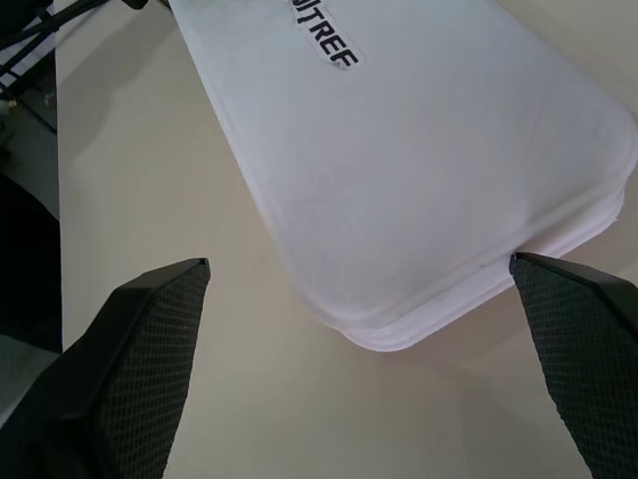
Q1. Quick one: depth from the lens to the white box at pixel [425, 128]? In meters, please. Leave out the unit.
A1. 0.11

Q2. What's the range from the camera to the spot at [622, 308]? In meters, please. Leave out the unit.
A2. 0.07

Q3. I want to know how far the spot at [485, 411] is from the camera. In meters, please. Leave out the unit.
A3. 0.11

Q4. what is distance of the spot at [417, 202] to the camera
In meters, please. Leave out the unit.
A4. 0.10

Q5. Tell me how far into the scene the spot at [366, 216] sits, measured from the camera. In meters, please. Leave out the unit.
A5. 0.10

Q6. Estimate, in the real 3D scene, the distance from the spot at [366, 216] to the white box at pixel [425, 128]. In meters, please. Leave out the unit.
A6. 0.03

